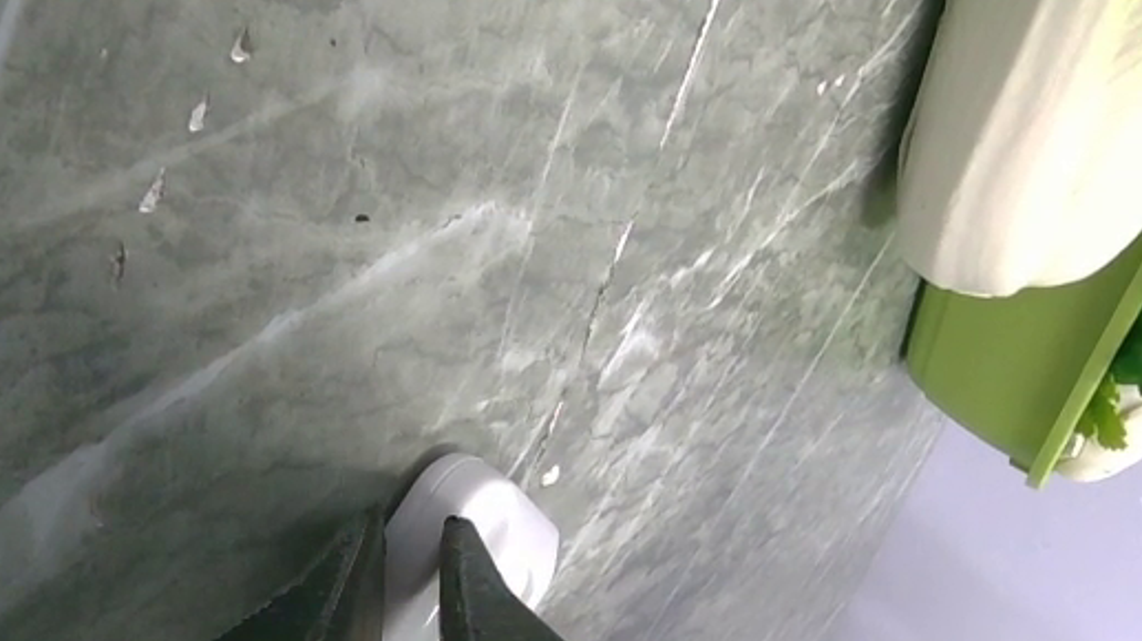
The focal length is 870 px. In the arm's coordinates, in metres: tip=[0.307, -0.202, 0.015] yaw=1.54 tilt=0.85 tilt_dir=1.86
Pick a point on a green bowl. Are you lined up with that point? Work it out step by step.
Green bowl: pixel (1014, 365)
Spot straight below the gripper: (401, 528)
Offset right in the picture ≈ 0.310 m
Offset up in the picture ≈ -0.090 m (measured parallel to the ground, though from here the point appears above the landing spot)
Picture right, in the arm's axes = (cos(yaw), sin(yaw)) = (cos(1.54), sin(1.54)) = (0.031, 1.000)
Picture up, in the arm's axes = (-sin(yaw), cos(yaw)) = (-1.000, 0.031)
Move = offset right * picture right + offset up * picture up = 0.310 * (0.031, 1.000) + (-0.090) * (-1.000, 0.031) = (0.100, 0.307) m
Goal = tip + move = (0.307, -0.202) + (0.100, 0.307) = (0.407, 0.105) m
Length of the move = sqrt(0.100^2 + 0.307^2) = 0.323 m
Lined up (within 0.02 m)? 0.323 >= 0.02, so no
